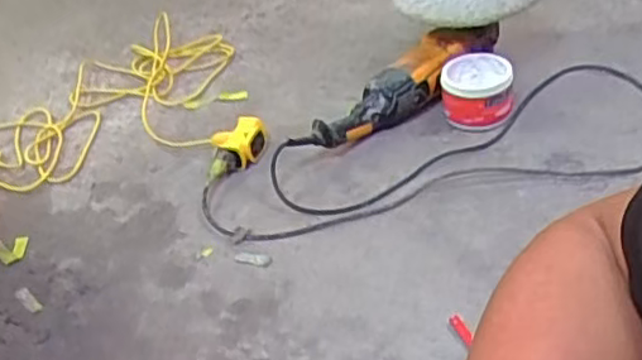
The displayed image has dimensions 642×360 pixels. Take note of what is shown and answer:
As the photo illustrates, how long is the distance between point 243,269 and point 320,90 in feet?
1.502

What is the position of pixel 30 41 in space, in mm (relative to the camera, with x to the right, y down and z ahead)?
(-606, -291, 1550)

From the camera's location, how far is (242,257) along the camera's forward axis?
3.346 feet

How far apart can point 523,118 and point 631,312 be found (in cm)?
89.6

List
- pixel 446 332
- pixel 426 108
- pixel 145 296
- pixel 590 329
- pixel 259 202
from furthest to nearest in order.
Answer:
pixel 426 108, pixel 259 202, pixel 145 296, pixel 446 332, pixel 590 329

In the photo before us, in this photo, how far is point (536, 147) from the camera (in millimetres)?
1141

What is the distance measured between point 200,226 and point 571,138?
570mm

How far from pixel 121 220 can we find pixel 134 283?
0.449 feet

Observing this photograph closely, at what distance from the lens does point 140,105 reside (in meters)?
1.313

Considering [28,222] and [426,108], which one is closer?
[28,222]

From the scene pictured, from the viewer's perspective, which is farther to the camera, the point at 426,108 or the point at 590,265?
the point at 426,108

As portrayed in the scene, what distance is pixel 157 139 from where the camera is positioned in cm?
121.6

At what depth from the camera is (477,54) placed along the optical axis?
4.062 feet

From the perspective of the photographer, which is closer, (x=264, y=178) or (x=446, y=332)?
(x=446, y=332)

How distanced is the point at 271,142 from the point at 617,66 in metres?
0.588

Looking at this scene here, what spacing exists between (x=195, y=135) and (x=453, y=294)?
554 millimetres

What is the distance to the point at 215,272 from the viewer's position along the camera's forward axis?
1.001 metres

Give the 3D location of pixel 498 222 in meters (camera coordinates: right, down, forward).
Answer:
(0.240, 0.059, 1.037)

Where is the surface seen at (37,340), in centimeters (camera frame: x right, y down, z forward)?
(-36.5, 20.6, 93.9)

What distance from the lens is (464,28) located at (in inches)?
48.07

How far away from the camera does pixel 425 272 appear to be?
97.4 centimetres

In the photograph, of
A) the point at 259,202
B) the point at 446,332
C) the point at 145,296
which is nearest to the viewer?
the point at 446,332

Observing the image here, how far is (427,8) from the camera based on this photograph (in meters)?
1.230
